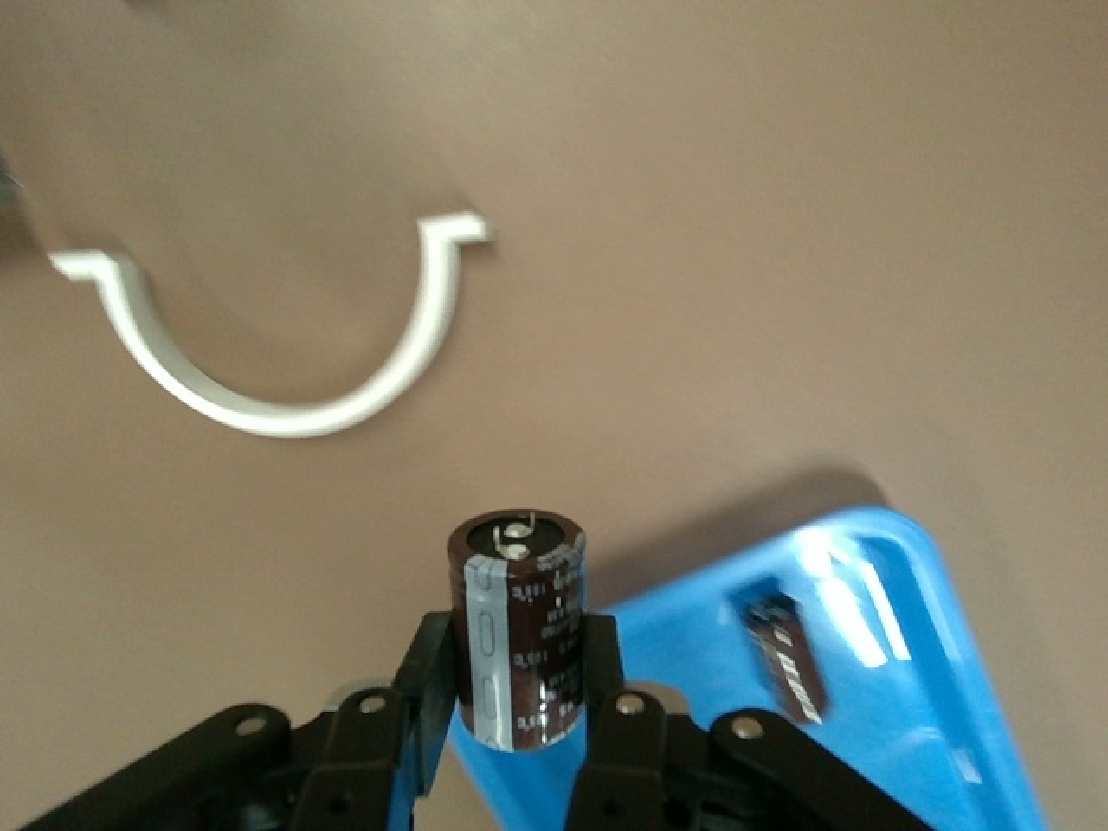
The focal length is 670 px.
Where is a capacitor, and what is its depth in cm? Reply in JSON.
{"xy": [516, 561], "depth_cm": 13.4}
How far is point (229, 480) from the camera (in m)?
0.353
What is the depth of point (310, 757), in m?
0.110
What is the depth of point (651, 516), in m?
0.350
